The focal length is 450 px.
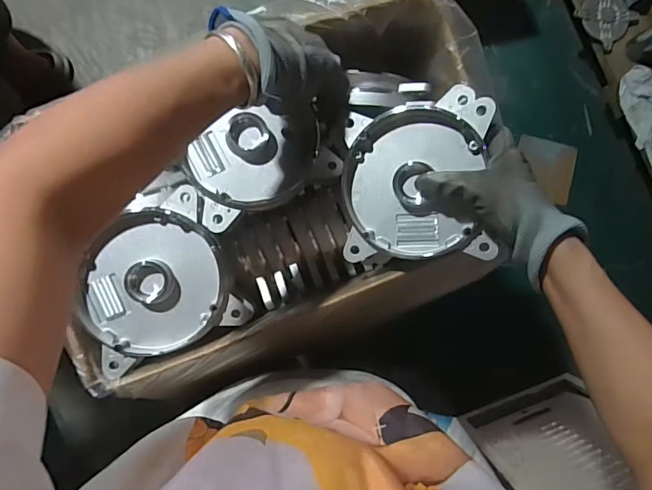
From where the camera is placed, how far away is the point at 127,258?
44.9 centimetres

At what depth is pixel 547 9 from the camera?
150.6cm

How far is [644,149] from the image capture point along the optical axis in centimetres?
136.2

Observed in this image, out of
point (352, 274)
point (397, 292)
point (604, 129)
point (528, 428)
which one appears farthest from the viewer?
point (604, 129)

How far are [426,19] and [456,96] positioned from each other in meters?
0.102

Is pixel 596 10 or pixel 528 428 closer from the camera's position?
pixel 528 428

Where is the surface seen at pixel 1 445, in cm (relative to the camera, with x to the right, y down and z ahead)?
(-10.8, 6.7, 15.7)

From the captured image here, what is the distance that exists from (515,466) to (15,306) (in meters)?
1.055

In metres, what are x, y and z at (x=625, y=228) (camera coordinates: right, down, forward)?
(1.074, -0.059, 1.537)

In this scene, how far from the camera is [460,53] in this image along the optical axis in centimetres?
45.9

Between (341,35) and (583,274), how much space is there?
1.078 feet

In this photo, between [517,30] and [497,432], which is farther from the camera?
[517,30]

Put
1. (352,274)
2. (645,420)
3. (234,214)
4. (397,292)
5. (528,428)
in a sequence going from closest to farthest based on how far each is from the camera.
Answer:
(645,420) → (234,214) → (352,274) → (397,292) → (528,428)

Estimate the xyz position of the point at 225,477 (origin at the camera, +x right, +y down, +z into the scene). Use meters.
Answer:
(-0.044, 0.104, 0.204)

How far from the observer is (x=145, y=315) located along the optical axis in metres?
0.455

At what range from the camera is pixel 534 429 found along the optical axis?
1.108m

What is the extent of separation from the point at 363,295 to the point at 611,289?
290 mm

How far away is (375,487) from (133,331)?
316 millimetres

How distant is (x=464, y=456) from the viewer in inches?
10.51

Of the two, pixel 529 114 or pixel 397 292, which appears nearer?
pixel 397 292

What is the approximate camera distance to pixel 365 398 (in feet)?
1.103

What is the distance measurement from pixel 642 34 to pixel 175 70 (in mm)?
1560

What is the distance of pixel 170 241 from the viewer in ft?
1.485
